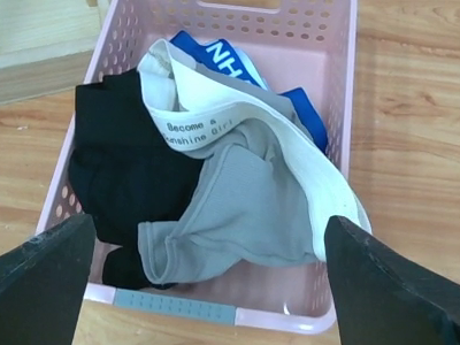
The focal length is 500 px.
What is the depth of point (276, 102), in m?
0.39
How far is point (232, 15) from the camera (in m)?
0.47
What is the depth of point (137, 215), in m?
0.35
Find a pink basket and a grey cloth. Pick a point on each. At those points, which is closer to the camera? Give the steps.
Pink basket: pixel (296, 38), depth ≈ 48.5 cm
Grey cloth: pixel (245, 222), depth ≈ 32.0 cm
Depths: 32.0 < 48.5
Answer: grey cloth
